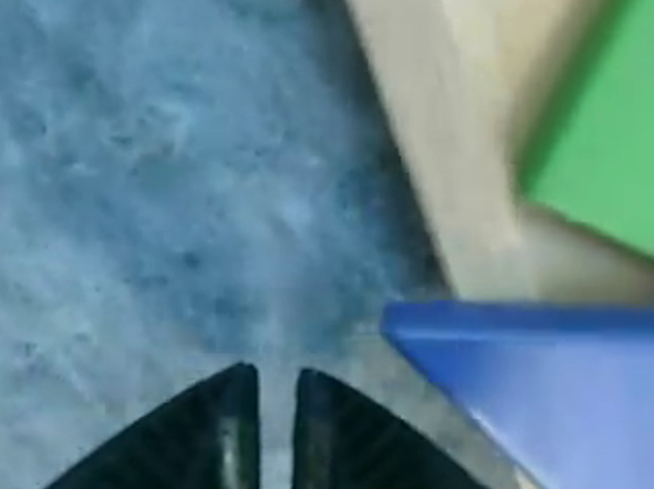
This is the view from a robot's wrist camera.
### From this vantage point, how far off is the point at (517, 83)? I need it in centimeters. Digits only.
11.4

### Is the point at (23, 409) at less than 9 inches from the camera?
yes

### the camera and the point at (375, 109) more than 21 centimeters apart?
no

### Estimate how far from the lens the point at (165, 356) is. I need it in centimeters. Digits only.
12.6

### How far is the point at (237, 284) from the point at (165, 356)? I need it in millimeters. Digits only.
14

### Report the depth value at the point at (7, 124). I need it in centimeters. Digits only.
11.6

